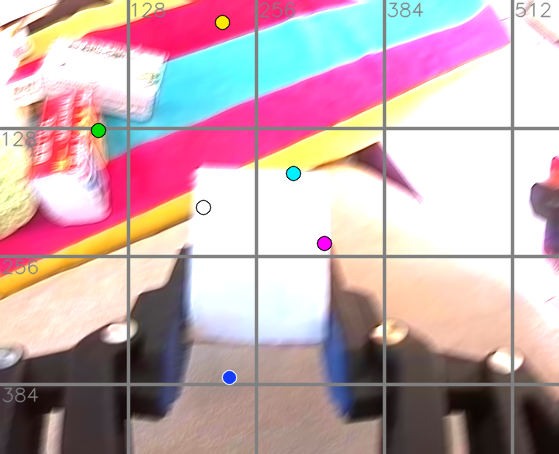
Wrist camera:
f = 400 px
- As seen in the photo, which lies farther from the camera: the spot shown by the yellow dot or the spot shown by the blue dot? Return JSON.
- {"answer": "spot shown by the yellow dot"}
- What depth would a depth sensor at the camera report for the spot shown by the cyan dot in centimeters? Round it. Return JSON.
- {"answer_cm": 10}
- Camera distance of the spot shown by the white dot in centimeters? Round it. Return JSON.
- {"answer_cm": 10}
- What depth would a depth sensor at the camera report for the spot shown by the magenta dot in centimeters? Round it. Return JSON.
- {"answer_cm": 10}
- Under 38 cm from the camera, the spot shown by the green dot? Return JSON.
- {"answer": true}
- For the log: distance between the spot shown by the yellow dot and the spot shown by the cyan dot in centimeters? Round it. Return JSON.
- {"answer_cm": 22}
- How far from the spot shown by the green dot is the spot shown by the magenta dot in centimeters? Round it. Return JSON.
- {"answer_cm": 15}
